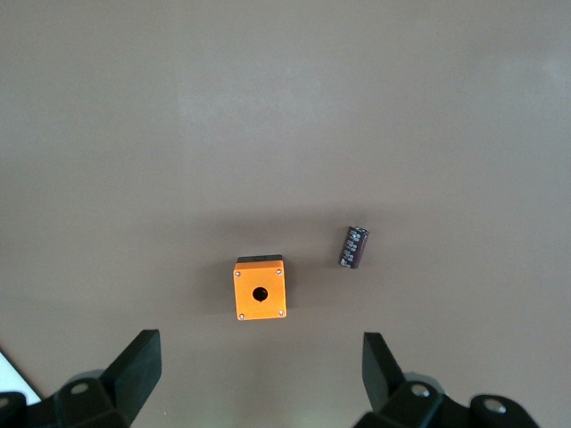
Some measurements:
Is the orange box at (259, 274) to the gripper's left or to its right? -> Left!
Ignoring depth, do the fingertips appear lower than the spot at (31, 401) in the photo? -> No.
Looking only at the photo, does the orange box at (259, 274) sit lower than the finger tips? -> No.
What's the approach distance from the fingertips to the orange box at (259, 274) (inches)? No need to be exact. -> The orange box at (259, 274) is 13 in ahead.
